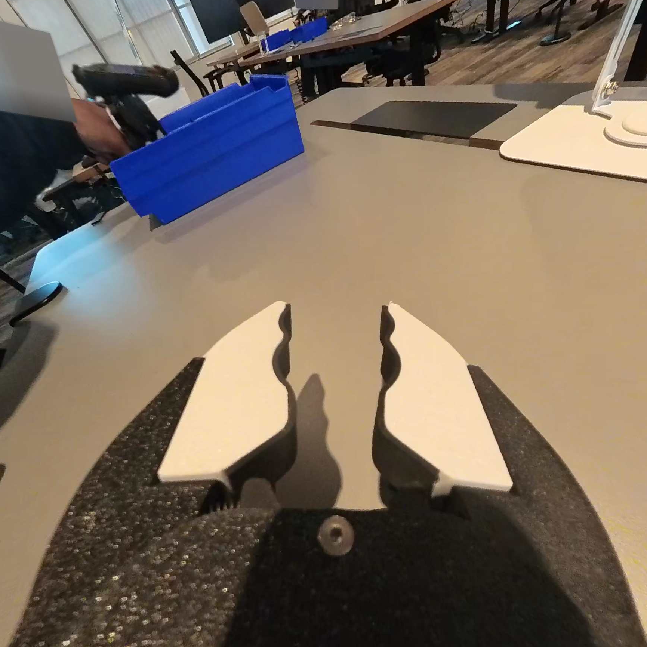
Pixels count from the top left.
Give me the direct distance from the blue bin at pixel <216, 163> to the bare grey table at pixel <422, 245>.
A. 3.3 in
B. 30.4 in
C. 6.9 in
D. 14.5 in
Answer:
D
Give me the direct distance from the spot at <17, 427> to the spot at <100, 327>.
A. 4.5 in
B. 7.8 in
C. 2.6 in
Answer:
A
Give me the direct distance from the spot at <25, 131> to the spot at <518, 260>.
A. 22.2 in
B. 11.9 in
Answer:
A
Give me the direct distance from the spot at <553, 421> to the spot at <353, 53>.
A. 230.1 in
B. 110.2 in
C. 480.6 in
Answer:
B
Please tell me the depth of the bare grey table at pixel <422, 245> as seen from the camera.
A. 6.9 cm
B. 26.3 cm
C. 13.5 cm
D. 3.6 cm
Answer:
B
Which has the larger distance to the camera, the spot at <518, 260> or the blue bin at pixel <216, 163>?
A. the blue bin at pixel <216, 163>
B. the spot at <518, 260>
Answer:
A
